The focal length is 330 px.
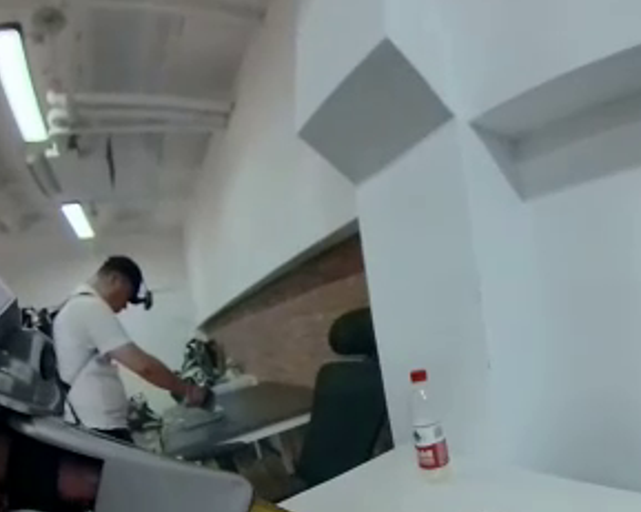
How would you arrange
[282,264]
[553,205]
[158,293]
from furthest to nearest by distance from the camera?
[158,293]
[282,264]
[553,205]

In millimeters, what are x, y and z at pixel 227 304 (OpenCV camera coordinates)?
(-736, 358, 2802)

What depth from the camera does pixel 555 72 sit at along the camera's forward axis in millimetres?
461

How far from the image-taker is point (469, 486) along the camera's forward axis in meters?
0.448

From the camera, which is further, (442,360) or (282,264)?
(282,264)

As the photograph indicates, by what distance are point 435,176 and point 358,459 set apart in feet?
2.632

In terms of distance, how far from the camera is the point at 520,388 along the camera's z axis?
0.548 metres

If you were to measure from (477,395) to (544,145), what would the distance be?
1.815 ft

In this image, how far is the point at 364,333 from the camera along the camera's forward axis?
1139mm

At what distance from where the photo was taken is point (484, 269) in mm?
572

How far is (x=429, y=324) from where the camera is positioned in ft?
2.232

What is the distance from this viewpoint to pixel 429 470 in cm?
49.7

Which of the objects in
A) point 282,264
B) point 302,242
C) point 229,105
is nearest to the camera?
point 302,242

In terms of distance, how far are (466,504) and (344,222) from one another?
0.903 meters

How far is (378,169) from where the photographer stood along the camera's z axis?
2.811 feet

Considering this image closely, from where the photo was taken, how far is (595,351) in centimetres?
47.9

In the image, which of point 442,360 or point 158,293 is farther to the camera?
point 158,293

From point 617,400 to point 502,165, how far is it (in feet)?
1.819

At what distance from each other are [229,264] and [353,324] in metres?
1.575

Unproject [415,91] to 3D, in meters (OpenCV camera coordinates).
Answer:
(0.161, -0.326, 0.647)

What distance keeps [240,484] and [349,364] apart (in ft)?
3.602

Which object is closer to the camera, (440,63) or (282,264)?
(440,63)

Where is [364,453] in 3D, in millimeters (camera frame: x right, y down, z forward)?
(94, 562, 874)
